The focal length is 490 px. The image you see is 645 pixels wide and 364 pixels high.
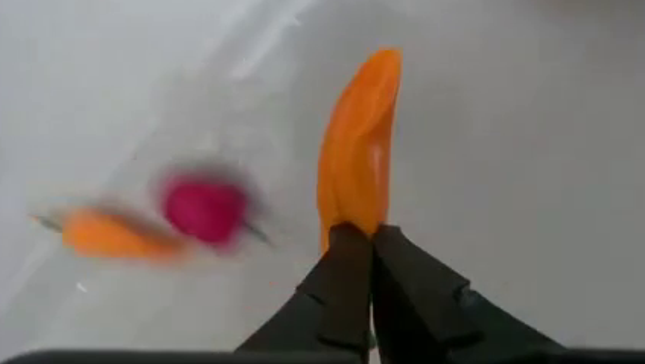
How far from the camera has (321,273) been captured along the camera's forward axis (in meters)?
0.081

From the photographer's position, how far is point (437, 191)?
200 millimetres

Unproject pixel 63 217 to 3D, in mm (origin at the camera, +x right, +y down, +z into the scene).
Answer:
(-107, 14, 202)

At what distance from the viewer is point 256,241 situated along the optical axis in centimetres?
20.6

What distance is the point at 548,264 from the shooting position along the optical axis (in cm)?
20.9

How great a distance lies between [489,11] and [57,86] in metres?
0.167

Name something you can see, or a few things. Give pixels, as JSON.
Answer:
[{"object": "carrot stick", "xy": [359, 143]}]

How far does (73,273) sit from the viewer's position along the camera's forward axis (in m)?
0.209

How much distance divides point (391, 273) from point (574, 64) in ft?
0.484

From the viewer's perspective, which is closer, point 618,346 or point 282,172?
point 282,172

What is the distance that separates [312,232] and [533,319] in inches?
4.10

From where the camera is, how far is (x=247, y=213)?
0.200 meters

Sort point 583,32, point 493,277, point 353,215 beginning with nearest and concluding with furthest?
point 353,215 → point 583,32 → point 493,277

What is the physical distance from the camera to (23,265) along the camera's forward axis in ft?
0.682

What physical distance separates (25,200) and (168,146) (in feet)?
0.211

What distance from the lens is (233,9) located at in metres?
0.181

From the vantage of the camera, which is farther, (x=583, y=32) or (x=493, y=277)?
(x=493, y=277)

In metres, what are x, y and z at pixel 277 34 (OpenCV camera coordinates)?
(-0.017, -0.055, 0.184)
